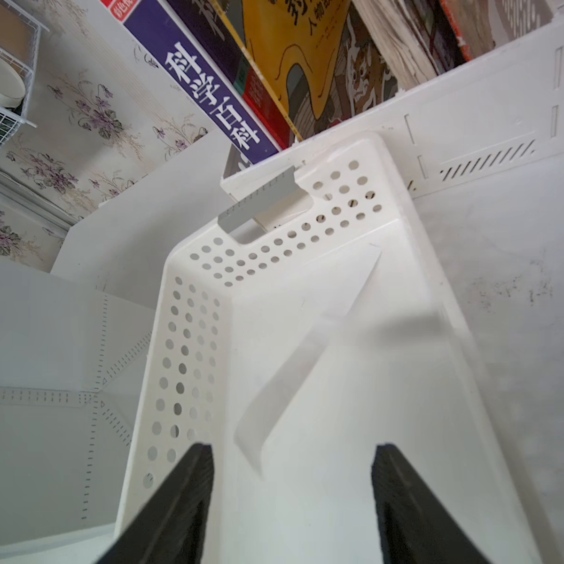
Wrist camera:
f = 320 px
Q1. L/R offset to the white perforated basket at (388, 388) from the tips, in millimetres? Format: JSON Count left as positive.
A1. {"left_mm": -67}

